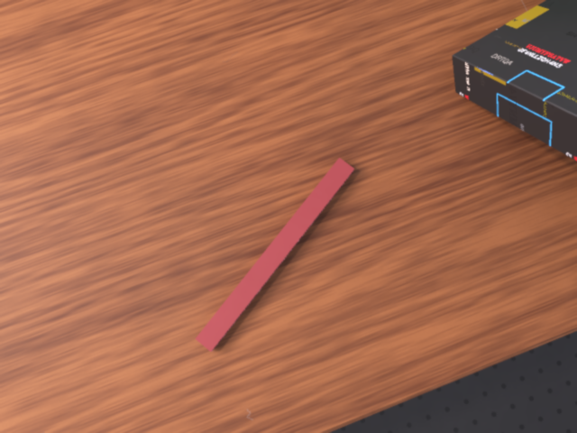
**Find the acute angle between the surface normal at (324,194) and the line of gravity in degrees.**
Roughly 0°.

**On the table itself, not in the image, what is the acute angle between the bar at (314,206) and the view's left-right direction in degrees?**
Roughly 52°.

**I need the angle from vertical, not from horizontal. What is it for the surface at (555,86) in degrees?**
Roughly 53°.

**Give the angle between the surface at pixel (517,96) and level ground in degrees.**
Roughly 90°.

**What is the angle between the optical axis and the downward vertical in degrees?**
Roughly 11°.

